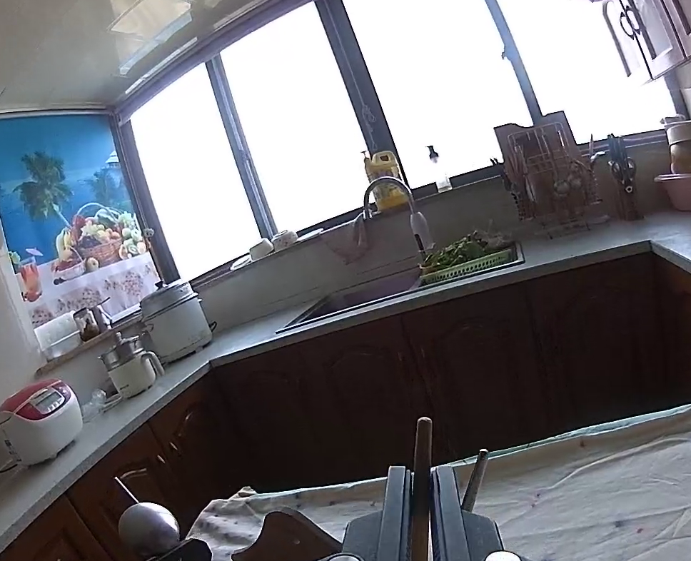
I want the depth gap: how far behind the spot at (152,549) is the spot at (296,375)?
=> 119 centimeters
Report the depth value at the spot at (57,355).
=> 147 centimeters
Checking: how far is the spot at (244,277) from my camera right now?
=> 204 centimeters
how far is the spot at (303,130) from the spot at (634,225) in real life
=> 147 centimeters
How much larger is the depth of the spot at (303,130) than that of the spot at (634,225)?
=> 88 centimeters
